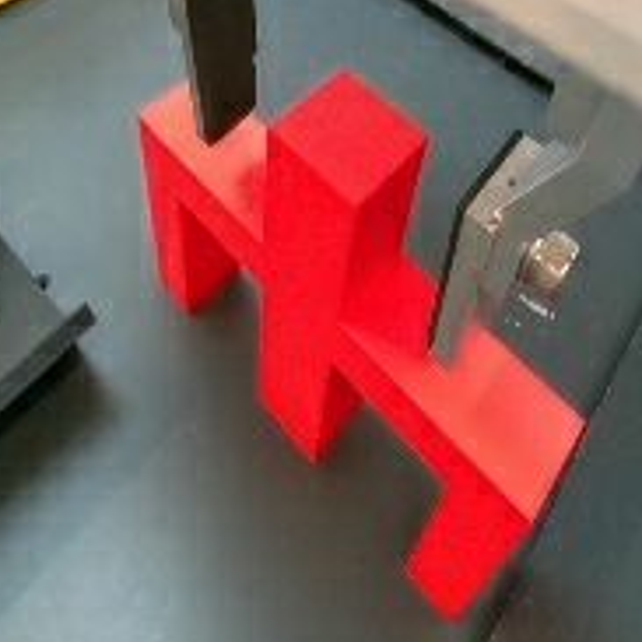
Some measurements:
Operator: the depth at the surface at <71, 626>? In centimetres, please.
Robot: Depth: 17.1cm.
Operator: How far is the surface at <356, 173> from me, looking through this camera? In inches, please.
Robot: 5.3in.
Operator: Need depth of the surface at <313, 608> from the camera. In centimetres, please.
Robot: 18.3cm.
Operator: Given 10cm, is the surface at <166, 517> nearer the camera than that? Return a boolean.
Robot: false
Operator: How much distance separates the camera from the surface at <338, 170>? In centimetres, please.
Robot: It's about 13.3cm away.
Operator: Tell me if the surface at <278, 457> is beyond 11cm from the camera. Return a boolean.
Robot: true
